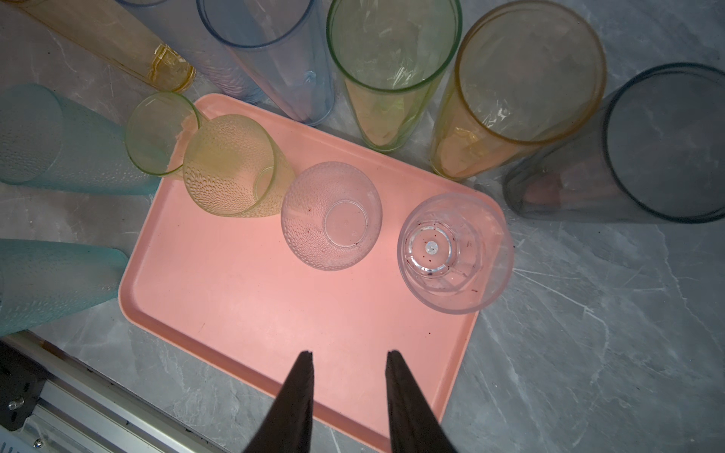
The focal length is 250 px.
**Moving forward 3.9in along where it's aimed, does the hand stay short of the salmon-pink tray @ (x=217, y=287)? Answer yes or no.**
Yes

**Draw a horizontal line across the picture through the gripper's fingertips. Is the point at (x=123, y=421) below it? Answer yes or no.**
Yes

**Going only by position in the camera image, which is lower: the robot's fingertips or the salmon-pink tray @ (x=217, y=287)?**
The robot's fingertips

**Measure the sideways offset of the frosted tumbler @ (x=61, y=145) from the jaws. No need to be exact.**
23cm left

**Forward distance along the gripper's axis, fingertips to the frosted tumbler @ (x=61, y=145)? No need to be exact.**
14cm

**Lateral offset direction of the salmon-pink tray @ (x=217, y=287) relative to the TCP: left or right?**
Left

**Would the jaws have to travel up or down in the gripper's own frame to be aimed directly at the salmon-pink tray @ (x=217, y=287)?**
Down

